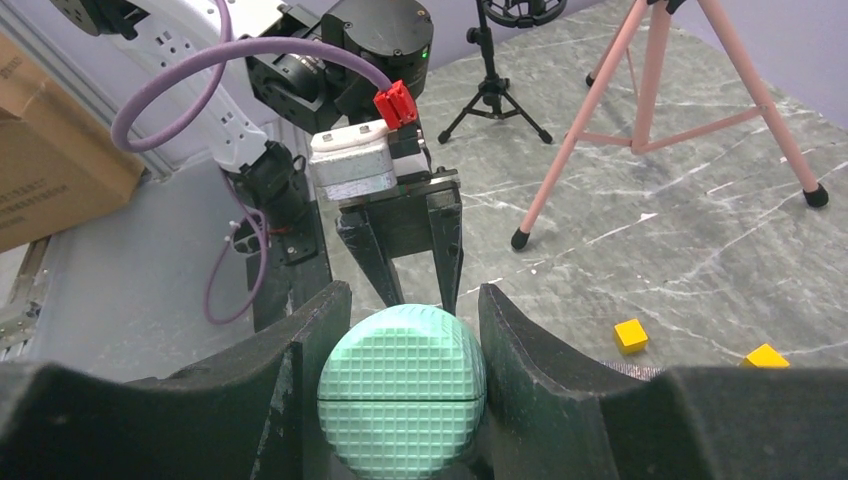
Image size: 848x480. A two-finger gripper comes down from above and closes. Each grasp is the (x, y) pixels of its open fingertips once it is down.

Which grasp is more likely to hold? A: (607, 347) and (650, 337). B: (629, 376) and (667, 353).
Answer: A

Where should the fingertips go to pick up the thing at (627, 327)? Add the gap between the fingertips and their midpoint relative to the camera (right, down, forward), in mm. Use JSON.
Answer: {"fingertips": [[607, 347], [649, 334]], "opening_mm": 47, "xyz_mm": [210, 110, 462]}

